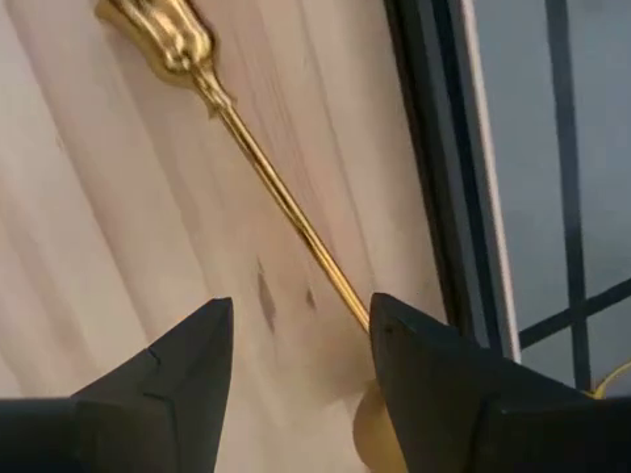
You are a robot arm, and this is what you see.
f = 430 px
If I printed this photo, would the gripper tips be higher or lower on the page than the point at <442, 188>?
lower
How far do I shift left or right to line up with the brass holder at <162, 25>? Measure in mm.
44 mm left
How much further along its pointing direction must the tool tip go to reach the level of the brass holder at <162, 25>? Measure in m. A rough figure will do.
0.05 m
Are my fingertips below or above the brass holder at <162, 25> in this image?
below
